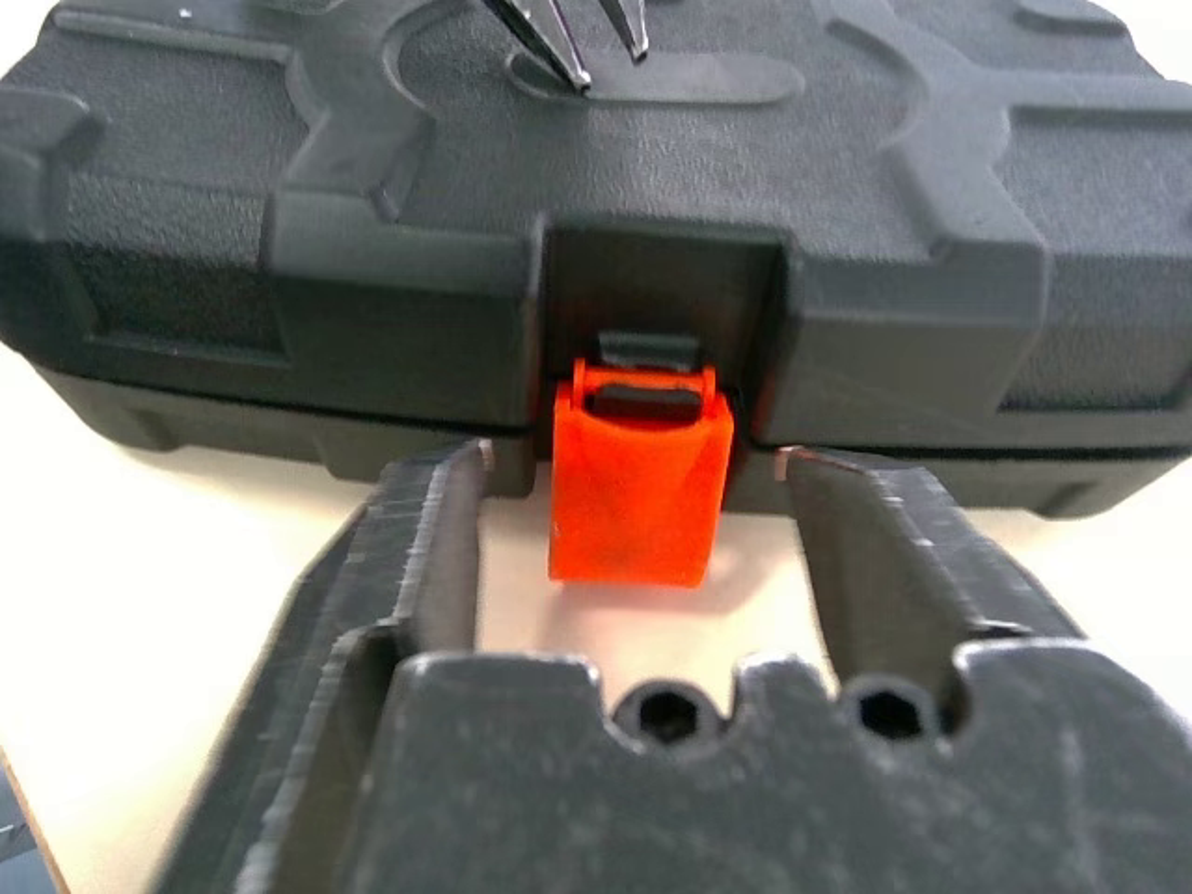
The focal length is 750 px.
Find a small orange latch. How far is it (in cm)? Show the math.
Pixel: (636, 472)
Edges: (551, 470), (728, 478)
Size in pixels = √((728 − 551)² + (478 − 470)²) = 177 px
Actual size ≈ 2.8 cm
Distance = focal length × actual size / size in pixels = 750 × 2.8 / 177 = 11.9 cm
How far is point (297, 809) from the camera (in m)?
0.06
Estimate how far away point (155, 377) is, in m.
0.12
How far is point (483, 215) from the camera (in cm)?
10.2
